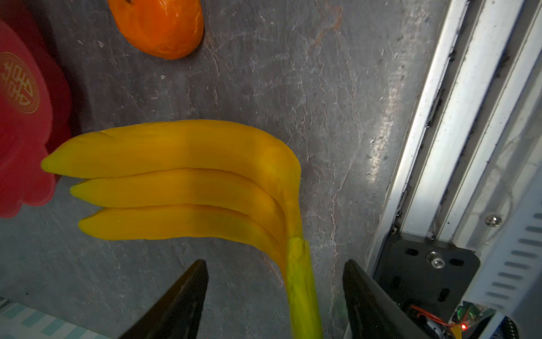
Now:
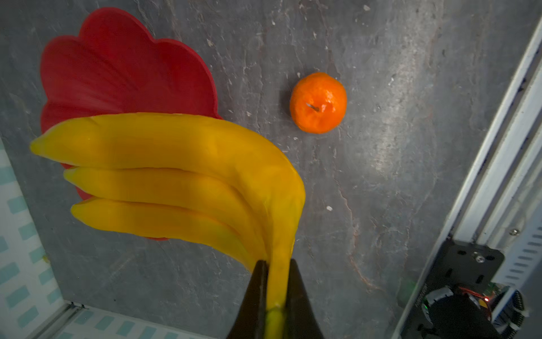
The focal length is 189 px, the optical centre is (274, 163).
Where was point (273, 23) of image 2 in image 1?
out of view
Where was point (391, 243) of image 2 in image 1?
[313, 235]
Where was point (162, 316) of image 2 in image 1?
[76, 316]
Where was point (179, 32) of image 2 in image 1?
out of view
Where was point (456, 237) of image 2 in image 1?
[404, 229]
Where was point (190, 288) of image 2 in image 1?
[95, 284]
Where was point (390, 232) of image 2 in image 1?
[308, 219]
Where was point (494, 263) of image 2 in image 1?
[464, 270]
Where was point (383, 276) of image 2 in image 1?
hidden
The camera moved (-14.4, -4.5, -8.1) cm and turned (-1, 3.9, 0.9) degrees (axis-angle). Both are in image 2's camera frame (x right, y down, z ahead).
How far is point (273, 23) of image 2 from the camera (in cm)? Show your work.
Same point in image 1: out of view, so can't triangulate
Depth by eye ≈ 21.0 cm
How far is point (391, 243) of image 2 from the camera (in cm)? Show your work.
Same point in image 1: (313, 235)
Lens distortion: small
With the camera's turn undone = (313, 235) rotated by (1, -3.9, -0.9) degrees = (301, 230)
Parallax in x = 301 − 391 = -90 px
Pixels from centre = 301 − 274 = 27 px
Depth = (focal length × move right − pixels from centre × move ahead) / parallax = (189 × (-14.4) − 27 × (-8.1)) / (-90) = (-2721.6 − (-218.7)) / (-90) = -2502.9 / (-90) = 27.8 cm
